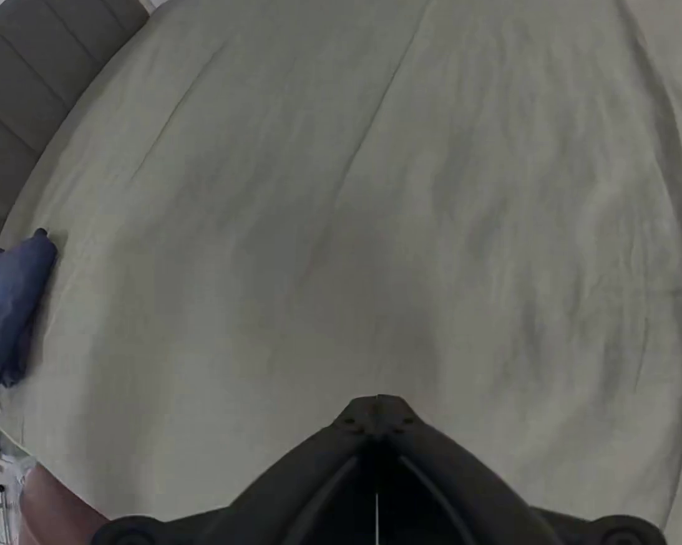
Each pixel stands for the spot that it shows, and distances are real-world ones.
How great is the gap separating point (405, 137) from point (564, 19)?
22.1 cm

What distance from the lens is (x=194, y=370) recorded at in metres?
0.213

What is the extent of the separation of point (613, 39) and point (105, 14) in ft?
3.805

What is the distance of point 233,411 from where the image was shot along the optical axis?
19.3 centimetres

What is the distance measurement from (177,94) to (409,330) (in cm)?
41.4

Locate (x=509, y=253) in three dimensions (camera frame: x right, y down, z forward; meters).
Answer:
(0.089, -0.010, 0.174)

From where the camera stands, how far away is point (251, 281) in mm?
225

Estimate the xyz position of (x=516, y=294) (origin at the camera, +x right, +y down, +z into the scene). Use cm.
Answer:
(8.8, 1.2, 16.5)

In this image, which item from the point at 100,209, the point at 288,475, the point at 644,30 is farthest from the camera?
the point at 100,209

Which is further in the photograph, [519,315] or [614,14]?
[614,14]

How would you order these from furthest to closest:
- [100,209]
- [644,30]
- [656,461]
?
[100,209] → [644,30] → [656,461]

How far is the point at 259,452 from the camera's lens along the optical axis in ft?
0.585

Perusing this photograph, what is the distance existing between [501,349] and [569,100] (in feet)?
0.609

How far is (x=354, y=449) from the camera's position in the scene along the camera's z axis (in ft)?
0.263

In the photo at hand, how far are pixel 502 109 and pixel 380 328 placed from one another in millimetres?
172

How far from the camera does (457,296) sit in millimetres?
175

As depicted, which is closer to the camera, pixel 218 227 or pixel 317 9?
pixel 218 227

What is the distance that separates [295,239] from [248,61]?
0.274m

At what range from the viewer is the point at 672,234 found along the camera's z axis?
0.140 m

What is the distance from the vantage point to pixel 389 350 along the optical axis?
178 mm

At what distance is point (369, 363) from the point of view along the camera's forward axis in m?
0.178

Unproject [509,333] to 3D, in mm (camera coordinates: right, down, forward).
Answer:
(82, 31, 159)

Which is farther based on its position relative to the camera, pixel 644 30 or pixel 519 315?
pixel 644 30
